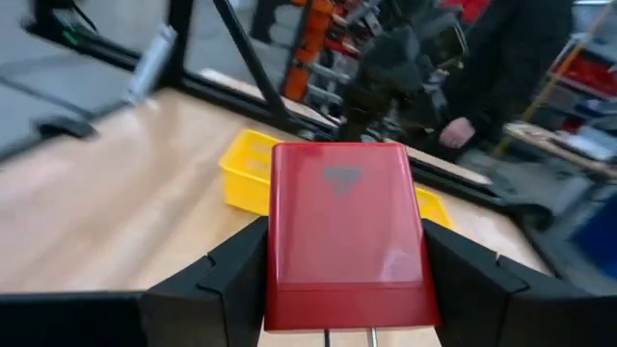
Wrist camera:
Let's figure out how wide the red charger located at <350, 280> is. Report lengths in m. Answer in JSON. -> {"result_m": 0.042}
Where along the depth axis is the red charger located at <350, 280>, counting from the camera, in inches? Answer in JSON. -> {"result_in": 3.1}
